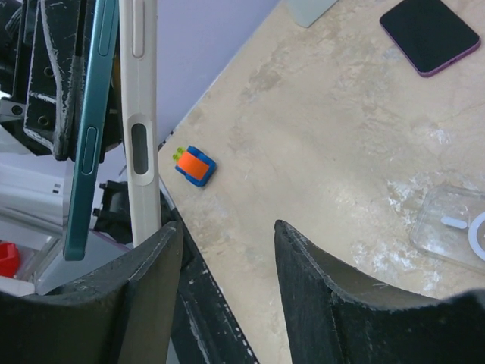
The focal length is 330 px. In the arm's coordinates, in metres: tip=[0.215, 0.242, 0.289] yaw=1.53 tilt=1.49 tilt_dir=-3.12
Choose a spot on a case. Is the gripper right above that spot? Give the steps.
Case: at (138, 114)
Spot straight below the gripper: (403, 346)
Error right in the image ≈ 0.013 m (measured parallel to the ground, though from here the point appears left of the landing spot)
Error up in the image ≈ 0.022 m
Image right, in the arm's axes = (cos(yaw), sin(yaw)) = (cos(1.53), sin(1.53)) = (0.041, 0.999)
Image up, in the arm's axes = (-sin(yaw), cos(yaw)) = (-0.999, 0.041)
Move = error right · image right + error up · image up = 0.013 · (0.041, 0.999) + 0.022 · (-0.999, 0.041) = (-0.021, 0.014) m
New position = tip + move = (0.215, 0.242) + (-0.021, 0.014) = (0.194, 0.256) m
Distance to move = √((-0.021)² + 0.014²) = 0.025 m
Lined up (within 0.02 m)? 0.025 ≥ 0.02, so no
